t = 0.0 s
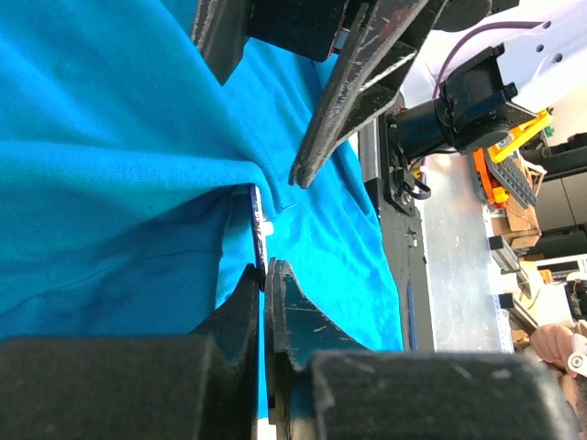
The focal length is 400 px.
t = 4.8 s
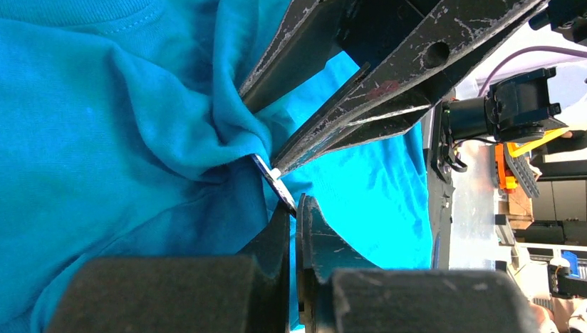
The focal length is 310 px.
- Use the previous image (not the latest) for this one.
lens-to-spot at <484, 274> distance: 0.757 m
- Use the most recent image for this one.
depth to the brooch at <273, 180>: 0.132 m
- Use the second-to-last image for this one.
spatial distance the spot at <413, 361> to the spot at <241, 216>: 0.113 m
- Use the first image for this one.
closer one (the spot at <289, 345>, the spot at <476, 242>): The spot at <289, 345>
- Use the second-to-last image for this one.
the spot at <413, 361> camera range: 0.033 m
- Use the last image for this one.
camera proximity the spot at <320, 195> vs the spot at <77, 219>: The spot at <77, 219>
